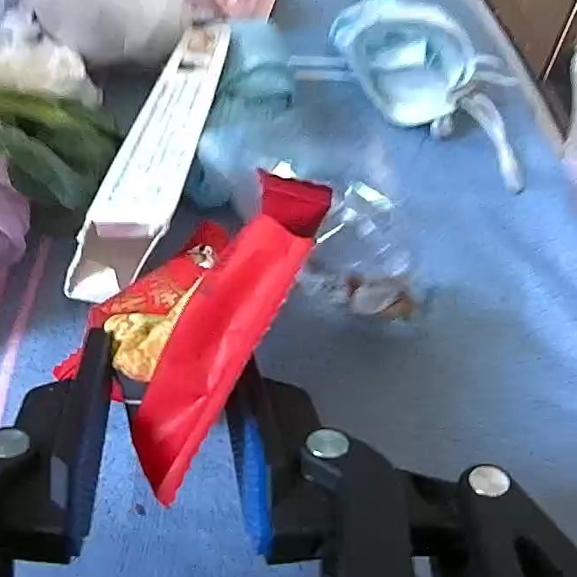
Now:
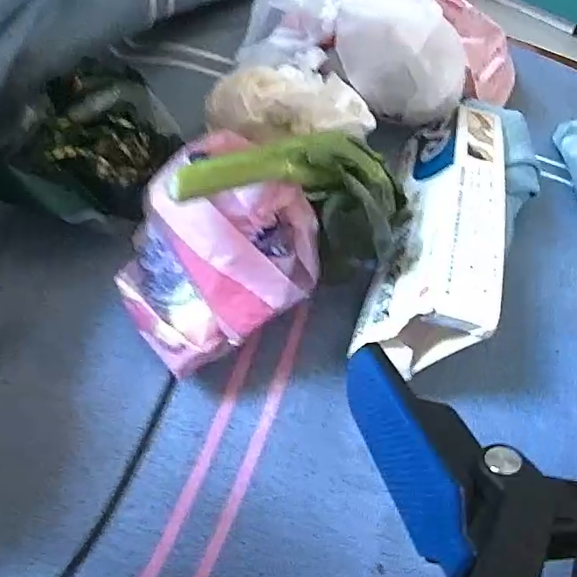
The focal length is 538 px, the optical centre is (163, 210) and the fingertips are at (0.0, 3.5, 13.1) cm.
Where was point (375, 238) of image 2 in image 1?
[46, 177]
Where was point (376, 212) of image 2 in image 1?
[37, 153]
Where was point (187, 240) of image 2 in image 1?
out of view
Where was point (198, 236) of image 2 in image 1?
out of view
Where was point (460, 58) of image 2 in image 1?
out of view
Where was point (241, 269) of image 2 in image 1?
out of view
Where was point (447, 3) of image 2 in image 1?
out of view
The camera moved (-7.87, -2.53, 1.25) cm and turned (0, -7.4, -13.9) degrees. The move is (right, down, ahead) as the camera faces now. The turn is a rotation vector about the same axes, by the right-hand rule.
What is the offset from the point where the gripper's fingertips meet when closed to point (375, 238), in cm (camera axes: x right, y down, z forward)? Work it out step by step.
In image 1: (46, 177)
Lens distortion: large, but it mostly cancels out here
Corrected for the turn = (46, 177) rotated by (0, 7.4, 13.9) degrees = (128, 159)
Shift in x = 128 - 375 = -247 px
Pixels from centre = 128 - 163 = -35 px
Depth = (focal length * move right - pixels from centre * move ahead) / shift = (538 * (-7.87) - (-35) * 1.25) / (-247) = (-4234.06 - (-43.75)) / (-247) = -4190.31 / (-247) = 17.0 cm
Right of the camera ≈ 7.1 cm
Down from the camera ≈ 0.9 cm
From the fingertips = (right, down, depth) - fingertips = (7.1, 0.9, 17.0) - (0.0, 3.5, 13.1) = (7.1, -2.6, 3.9) cm
Between the fingers? no
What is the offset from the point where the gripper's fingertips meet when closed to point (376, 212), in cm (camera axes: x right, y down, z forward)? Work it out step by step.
In image 1: (37, 153)
Lens distortion: large, but it mostly cancels out here
Corrected for the turn = (37, 153) rotated by (0, 7.4, 13.9) degrees = (125, 134)
Shift in x = 125 - 376 = -251 px
Pixels from centre = 125 - 163 = -38 px
Depth = (focal length * move right - pixels from centre * move ahead) / shift = (538 * (-7.87) - (-38) * 1.25) / (-251) = (-4234.06 - (-47.5)) / (-251) = -4186.56 / (-251) = 16.7 cm
Right of the camera ≈ 7.0 cm
Down from the camera ≈ 0.1 cm
From the fingertips = (right, down, depth) - fingertips = (7.0, 0.1, 16.7) - (0.0, 3.5, 13.1) = (7.0, -3.4, 3.6) cm
Between the fingers? no
